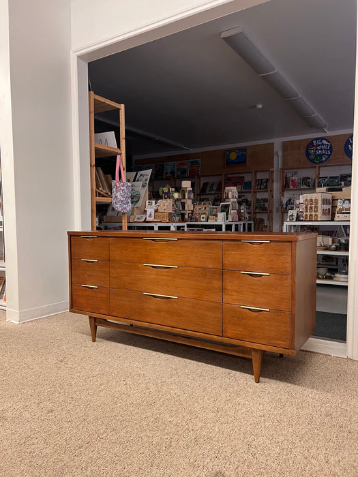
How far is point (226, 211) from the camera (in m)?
5.953
